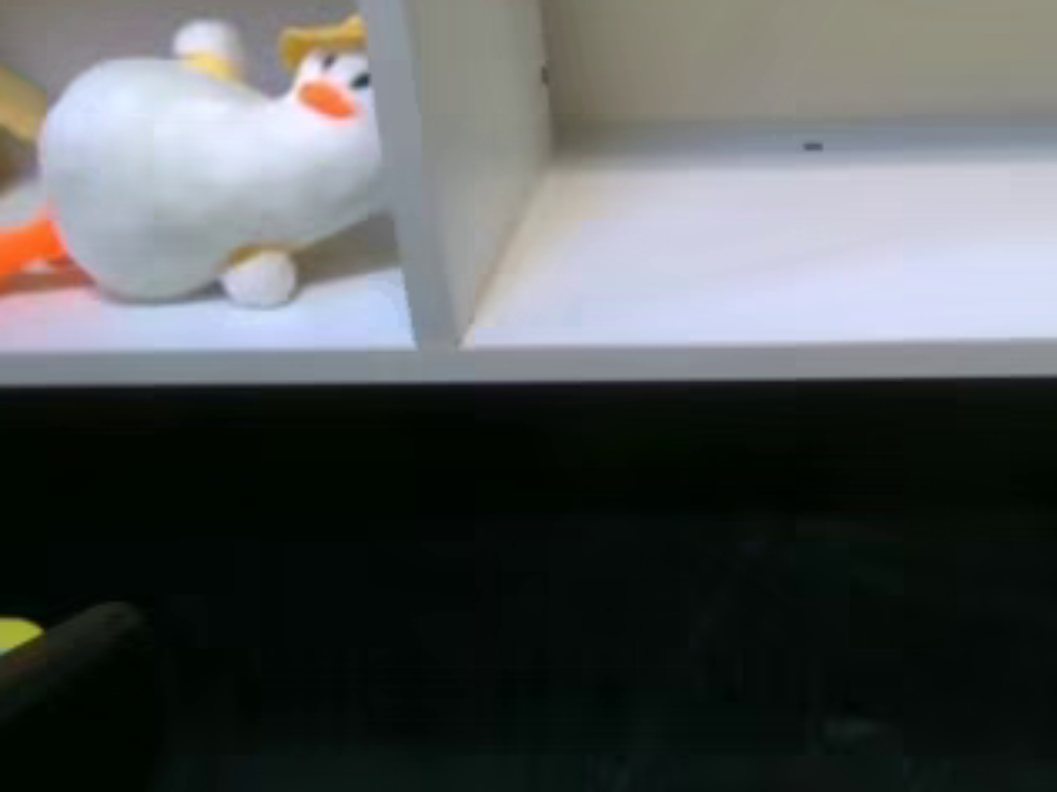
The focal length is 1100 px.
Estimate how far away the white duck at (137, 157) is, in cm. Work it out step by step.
Physical size ≈ 7.3 cm
Opposite edges: (135, 62), (140, 300)
Size in pixels = √((140 − 135)² + (300 − 62)²) = 238 px
Distance = focal length × physical size ÷ size in pixels = 1100 × 7.3 ÷ 238 = 33.7 cm
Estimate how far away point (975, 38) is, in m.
0.45
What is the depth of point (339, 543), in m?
0.37
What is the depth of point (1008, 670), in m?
0.31
